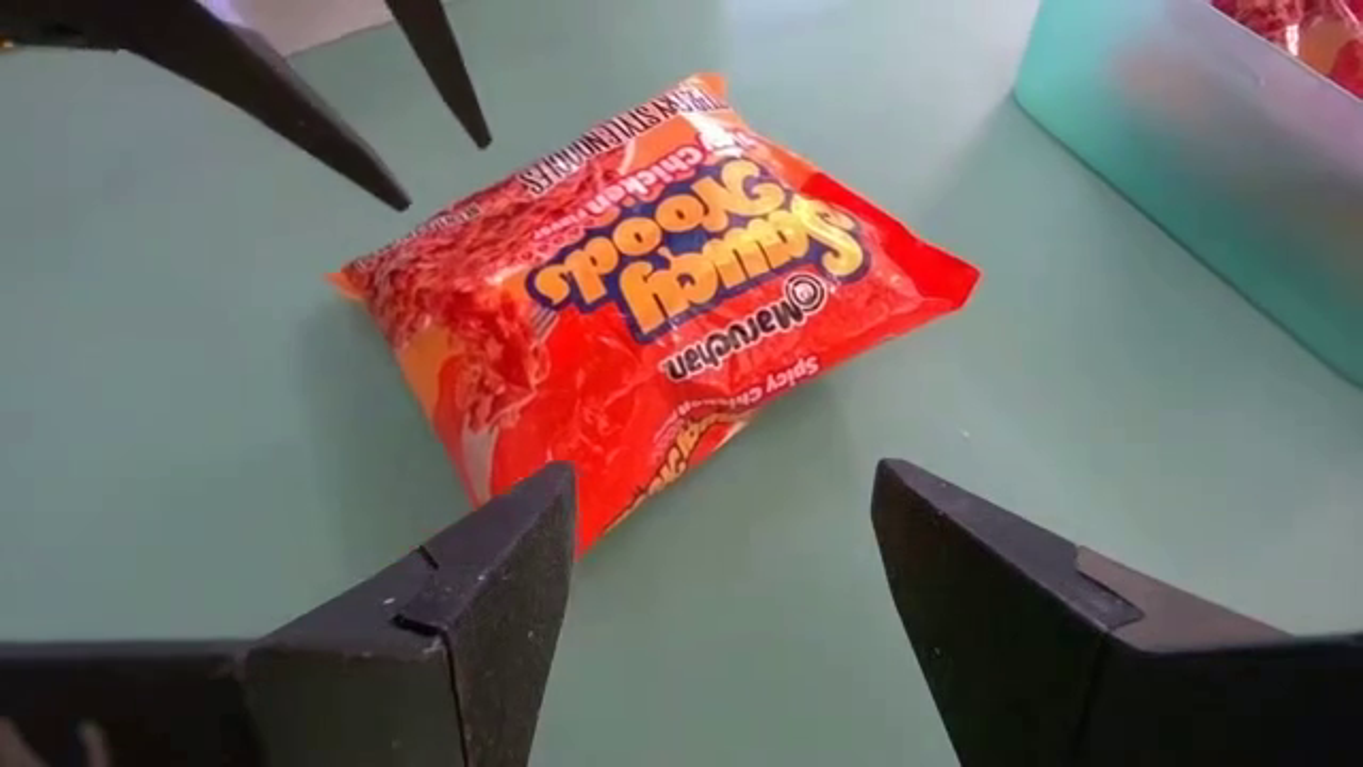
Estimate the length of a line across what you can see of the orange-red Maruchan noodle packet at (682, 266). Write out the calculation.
Physical span ≈ 12.7 cm
Opposite edges: (435, 427), (825, 174)
Span in pixels = √((825 - 435)² + (427 - 174)²) = 465 px
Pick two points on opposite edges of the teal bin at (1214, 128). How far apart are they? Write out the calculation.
Physical span ≈ 6.2 cm
Opposite edges: (1170, 232), (1305, 67)
Span in pixels = √((1305 - 1170)² + (232 - 67)²) = 213 px
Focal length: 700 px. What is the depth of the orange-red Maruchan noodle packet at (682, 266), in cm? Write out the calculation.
Depth = focal length · physical span / span in pixels = 700 · 12.7 / 465 = 19.1 cm
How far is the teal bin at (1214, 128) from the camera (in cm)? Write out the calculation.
Depth = focal length · physical span / span in pixels = 700 · 6.2 / 213 = 20.4 cm
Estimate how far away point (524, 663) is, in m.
0.08
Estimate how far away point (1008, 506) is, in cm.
19.6
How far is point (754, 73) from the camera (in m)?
0.28
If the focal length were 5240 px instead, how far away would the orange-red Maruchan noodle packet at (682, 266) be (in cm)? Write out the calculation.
Depth = focal length · physical span / span in pixels = 5240 · 12.7 / 465 = 143.1 cm
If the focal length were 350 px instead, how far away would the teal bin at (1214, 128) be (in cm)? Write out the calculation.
Depth = focal length · physical span / span in pixels = 350 · 6.2 / 213 = 10.2 cm
